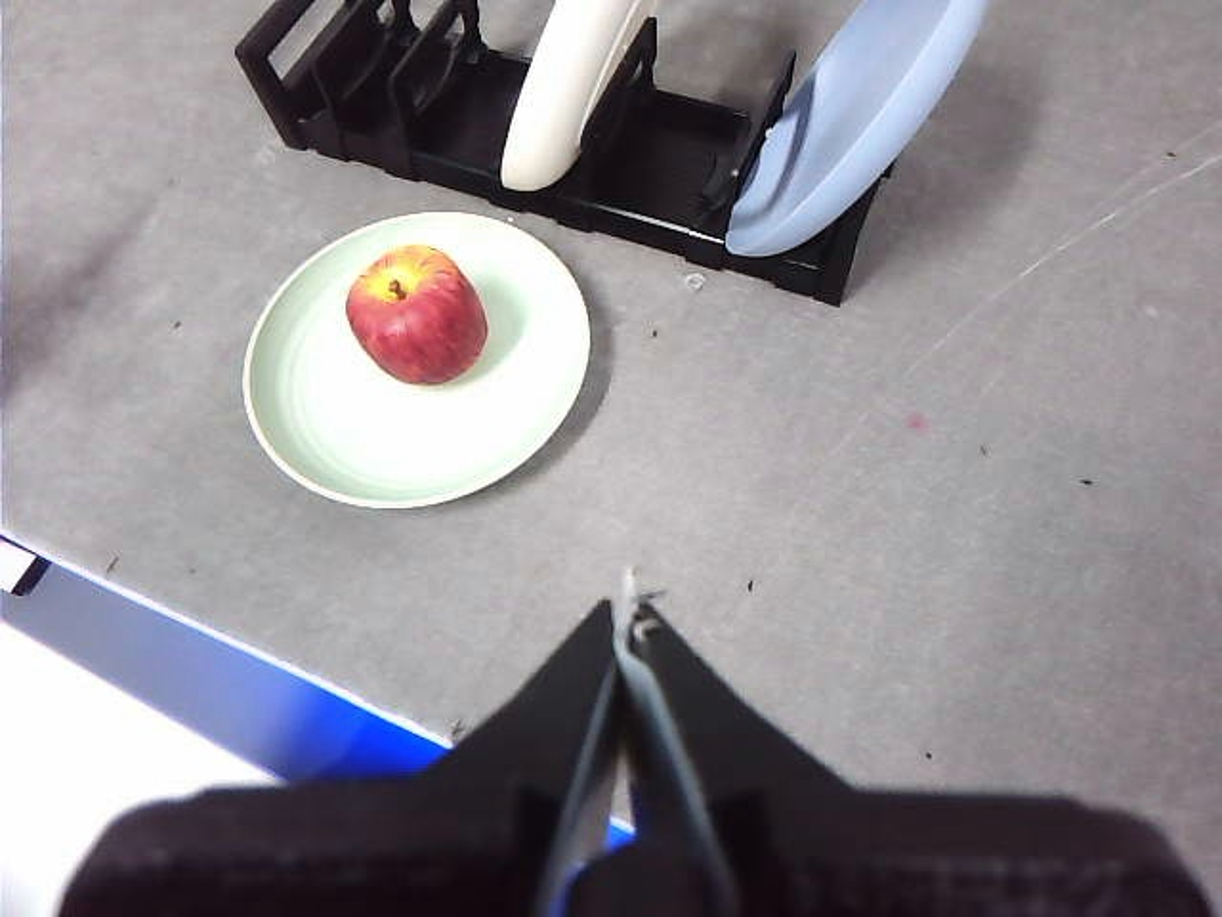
- the plate near [363, 438] width across: 19.9 cm
